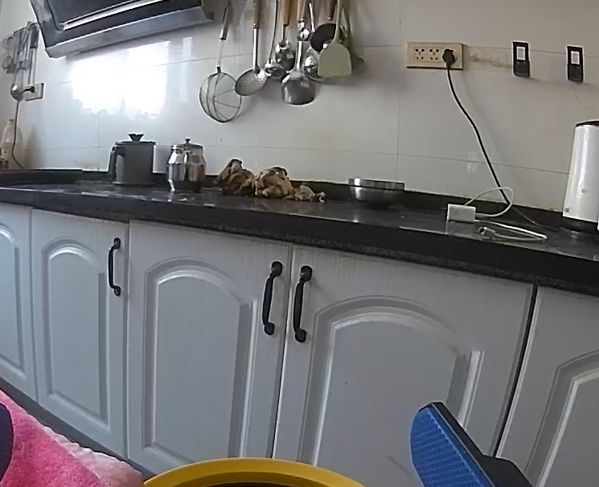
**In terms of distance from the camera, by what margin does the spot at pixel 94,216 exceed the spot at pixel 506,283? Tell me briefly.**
Looks like 15.4 in.

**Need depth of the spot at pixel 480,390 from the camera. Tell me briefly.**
Its depth is about 27.0 in.

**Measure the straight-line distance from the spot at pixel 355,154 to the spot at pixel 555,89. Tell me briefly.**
Around 23.0 in, point to point.

